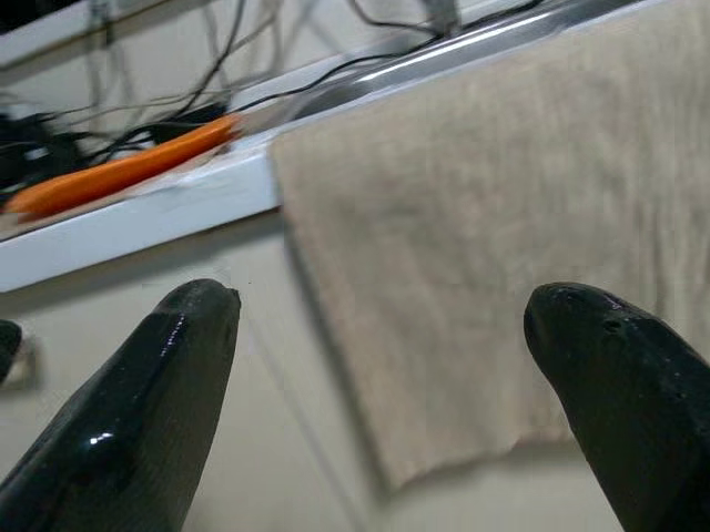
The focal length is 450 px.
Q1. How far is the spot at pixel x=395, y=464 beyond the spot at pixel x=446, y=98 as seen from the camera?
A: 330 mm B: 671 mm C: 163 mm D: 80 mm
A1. D: 80 mm

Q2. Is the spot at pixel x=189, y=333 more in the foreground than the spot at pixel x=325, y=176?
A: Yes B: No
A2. A: Yes

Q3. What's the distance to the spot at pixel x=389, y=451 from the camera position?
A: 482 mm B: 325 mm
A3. B: 325 mm

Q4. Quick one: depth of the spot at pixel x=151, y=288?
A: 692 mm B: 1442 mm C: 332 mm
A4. C: 332 mm

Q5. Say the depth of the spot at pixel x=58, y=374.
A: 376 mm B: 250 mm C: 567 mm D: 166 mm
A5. A: 376 mm

